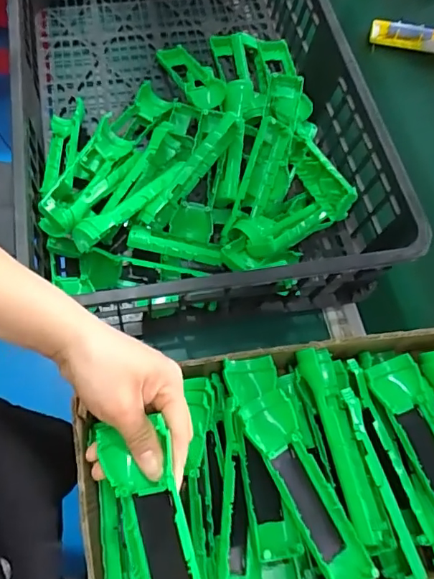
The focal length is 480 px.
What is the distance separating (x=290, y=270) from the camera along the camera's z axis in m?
0.461

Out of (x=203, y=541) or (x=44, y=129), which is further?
(x=44, y=129)

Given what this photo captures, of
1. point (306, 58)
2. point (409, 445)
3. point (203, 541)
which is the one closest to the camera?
point (203, 541)

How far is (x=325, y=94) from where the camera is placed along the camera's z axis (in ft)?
2.035

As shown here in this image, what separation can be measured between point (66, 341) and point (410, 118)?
29.31 inches

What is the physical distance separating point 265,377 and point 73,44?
1.835 ft

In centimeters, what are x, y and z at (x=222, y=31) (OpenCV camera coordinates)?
(0.8, -40.2, 71.6)

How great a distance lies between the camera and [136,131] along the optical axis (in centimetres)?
63.6

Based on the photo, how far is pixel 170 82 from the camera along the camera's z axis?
0.684m

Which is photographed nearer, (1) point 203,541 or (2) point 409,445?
(1) point 203,541

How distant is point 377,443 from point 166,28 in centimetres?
63.6

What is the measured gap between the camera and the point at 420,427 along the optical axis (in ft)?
1.667

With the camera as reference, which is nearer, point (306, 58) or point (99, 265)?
point (99, 265)

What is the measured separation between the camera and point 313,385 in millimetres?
474

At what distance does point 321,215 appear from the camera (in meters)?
0.576

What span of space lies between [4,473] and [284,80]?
1.742ft

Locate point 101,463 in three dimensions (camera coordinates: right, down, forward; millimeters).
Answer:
(-79, 115, 332)

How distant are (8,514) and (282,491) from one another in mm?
222

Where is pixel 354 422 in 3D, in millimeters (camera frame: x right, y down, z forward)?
(123, 119, 481)

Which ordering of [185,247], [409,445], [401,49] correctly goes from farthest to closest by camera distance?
[401,49] > [185,247] > [409,445]

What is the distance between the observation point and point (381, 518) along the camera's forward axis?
1.549 ft

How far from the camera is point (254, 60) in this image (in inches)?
27.60

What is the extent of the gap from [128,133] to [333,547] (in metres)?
0.513
